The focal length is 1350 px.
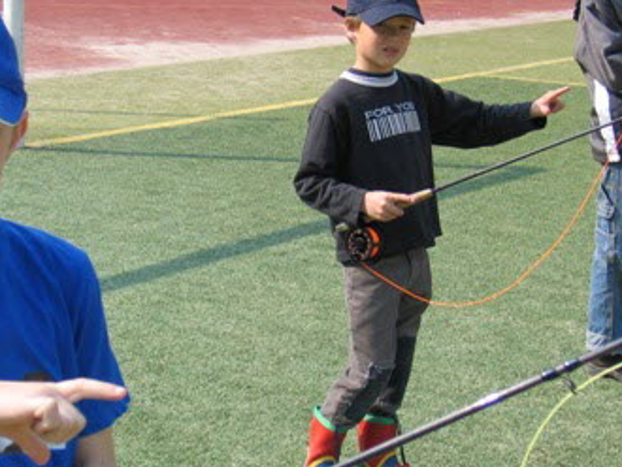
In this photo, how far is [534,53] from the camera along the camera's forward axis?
16.4 meters

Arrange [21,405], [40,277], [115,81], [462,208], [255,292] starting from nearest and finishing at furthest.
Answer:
[21,405] < [40,277] < [255,292] < [462,208] < [115,81]

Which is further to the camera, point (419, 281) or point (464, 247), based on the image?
point (464, 247)

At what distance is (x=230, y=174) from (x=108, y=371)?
23.0ft

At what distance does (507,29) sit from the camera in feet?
62.7

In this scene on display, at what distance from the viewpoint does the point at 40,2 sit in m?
20.1

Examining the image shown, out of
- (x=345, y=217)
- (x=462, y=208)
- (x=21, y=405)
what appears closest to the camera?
(x=21, y=405)

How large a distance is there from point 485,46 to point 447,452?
12.7 m

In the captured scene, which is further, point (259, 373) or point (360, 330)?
point (259, 373)

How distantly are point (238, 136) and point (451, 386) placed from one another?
5282 millimetres

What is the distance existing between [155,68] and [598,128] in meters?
9.35

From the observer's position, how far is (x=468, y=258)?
23.9 feet

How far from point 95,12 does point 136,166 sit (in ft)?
34.3

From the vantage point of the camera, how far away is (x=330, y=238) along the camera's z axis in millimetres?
7513

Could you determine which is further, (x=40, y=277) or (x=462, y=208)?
(x=462, y=208)

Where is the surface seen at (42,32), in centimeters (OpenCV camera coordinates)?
(-334, -249, 1672)

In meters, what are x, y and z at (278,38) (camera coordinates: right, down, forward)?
(-0.42, -2.50, 17.30)

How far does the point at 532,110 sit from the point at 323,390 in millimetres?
1473

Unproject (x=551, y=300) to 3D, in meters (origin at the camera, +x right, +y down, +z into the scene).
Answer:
(1.19, 0.33, 6.69)

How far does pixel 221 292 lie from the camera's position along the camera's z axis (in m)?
6.52

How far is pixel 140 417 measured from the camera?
5.01m

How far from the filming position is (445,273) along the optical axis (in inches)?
275

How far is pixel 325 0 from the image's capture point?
22.5 m
